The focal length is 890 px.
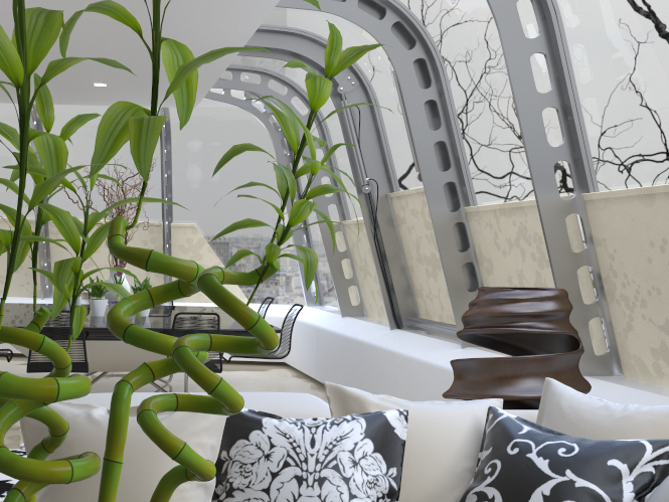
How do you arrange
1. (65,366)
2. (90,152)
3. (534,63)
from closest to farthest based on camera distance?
1. (65,366)
2. (534,63)
3. (90,152)

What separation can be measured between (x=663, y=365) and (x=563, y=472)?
2570mm

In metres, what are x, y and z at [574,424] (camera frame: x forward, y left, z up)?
(2.68, -0.72, -0.52)

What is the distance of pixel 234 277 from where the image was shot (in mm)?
843

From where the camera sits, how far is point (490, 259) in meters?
6.24

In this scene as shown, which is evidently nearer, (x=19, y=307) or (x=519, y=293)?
(x=519, y=293)

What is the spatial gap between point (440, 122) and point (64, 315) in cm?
376

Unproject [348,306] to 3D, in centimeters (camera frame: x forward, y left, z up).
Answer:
(946, -15, -59)

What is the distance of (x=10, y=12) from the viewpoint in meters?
5.87

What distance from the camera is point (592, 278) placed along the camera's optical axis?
519cm

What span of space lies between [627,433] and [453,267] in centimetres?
391

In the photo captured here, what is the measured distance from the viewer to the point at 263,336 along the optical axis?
784 mm

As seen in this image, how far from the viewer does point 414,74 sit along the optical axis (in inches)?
251

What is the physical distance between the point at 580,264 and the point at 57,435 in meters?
4.36

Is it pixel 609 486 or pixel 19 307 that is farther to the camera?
pixel 19 307

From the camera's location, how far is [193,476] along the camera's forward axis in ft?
2.66

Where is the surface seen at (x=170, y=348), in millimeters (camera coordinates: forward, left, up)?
(891, 166, -99)

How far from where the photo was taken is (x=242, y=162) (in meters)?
10.9

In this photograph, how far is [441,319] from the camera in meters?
7.43

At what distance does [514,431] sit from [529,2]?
322 centimetres

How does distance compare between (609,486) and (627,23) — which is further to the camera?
(627,23)

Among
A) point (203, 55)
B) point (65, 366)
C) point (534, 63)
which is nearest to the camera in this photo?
point (203, 55)

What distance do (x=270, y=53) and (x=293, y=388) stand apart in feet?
11.1
